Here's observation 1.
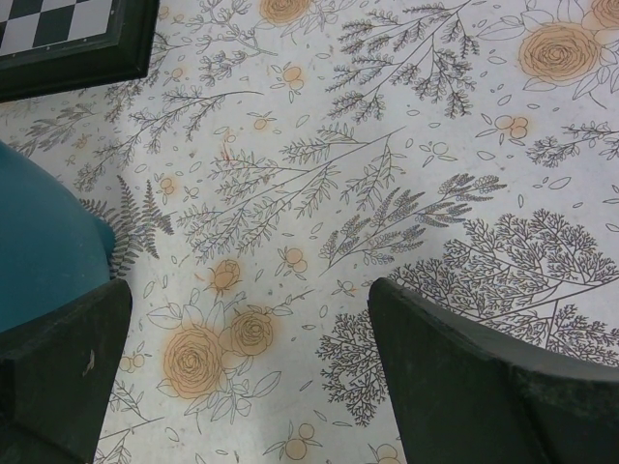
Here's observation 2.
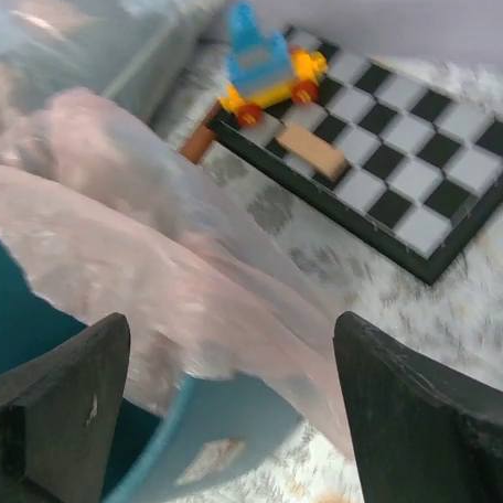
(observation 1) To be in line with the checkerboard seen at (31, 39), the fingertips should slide 0.18 m left.
